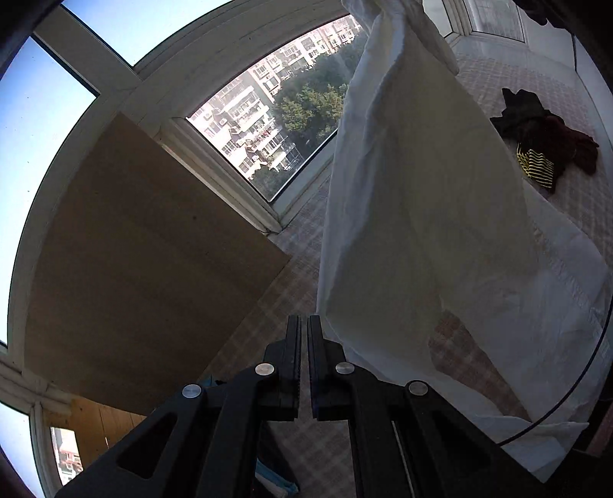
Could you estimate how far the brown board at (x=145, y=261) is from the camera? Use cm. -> 29.3 centimetres.
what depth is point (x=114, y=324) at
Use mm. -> 286 millimetres.
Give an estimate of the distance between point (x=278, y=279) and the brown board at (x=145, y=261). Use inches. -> 9.9 inches.
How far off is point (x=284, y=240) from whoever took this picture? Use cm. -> 49.7 centimetres.
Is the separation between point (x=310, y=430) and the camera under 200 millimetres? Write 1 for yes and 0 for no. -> 0
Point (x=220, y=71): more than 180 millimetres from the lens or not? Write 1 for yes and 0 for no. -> 1
